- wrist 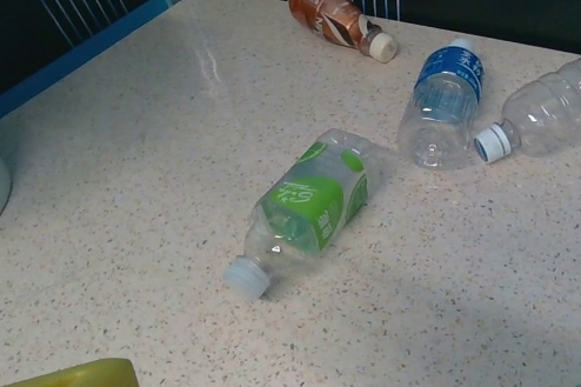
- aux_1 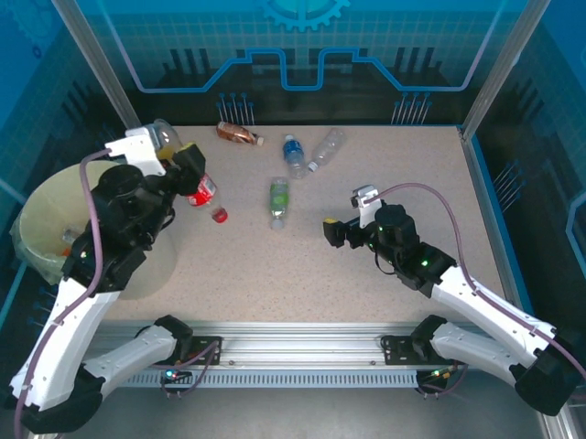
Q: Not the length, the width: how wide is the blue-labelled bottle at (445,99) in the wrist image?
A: 0.063 m
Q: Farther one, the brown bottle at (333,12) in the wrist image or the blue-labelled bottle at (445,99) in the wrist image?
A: the brown bottle
